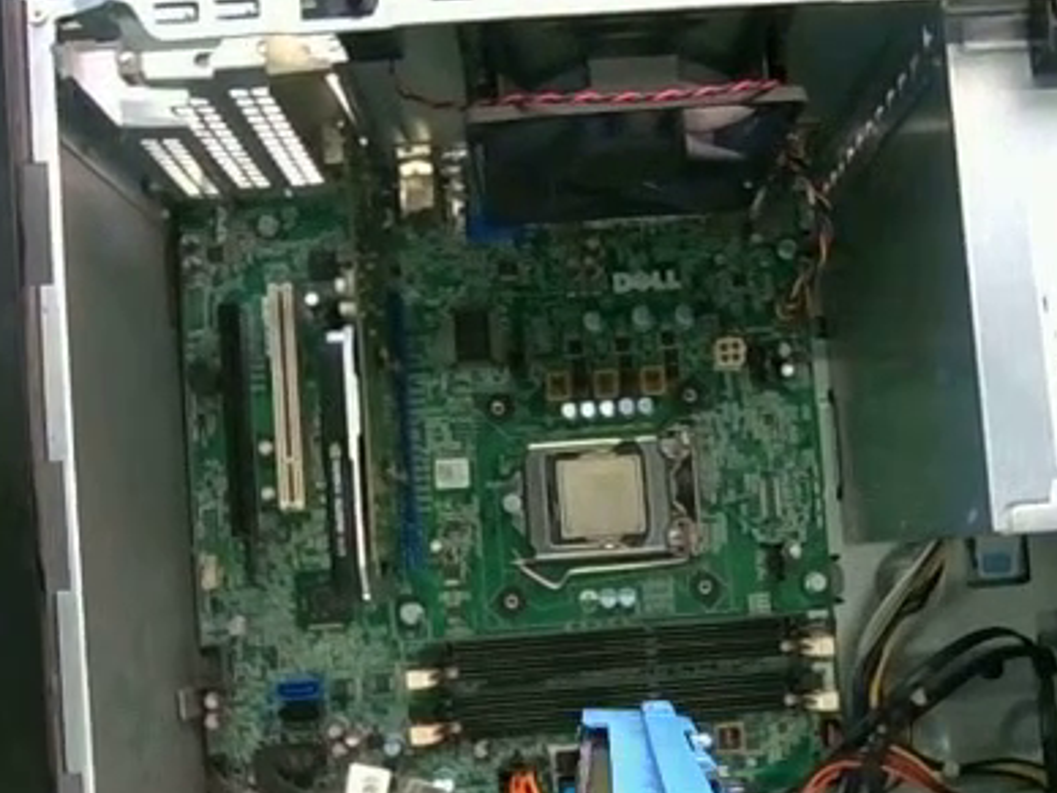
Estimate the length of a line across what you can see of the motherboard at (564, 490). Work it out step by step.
True size ≈ 24.3 cm
Opposite edges: (195, 509), (823, 477)
Size in pixels = sqrt((823 - 195)^2 + (509 - 477)^2) = 629 px
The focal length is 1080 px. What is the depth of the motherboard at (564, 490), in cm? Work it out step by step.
Depth = focal length * true size / size in pixels = 1080 * 24.3 / 629 = 41.7 cm
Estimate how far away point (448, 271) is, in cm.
41.9
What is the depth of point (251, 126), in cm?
34.4
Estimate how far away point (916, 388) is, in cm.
33.0
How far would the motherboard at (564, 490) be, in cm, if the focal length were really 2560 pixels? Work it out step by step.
Depth = focal length * true size / size in pixels = 2560 * 24.3 / 629 = 98.9 cm
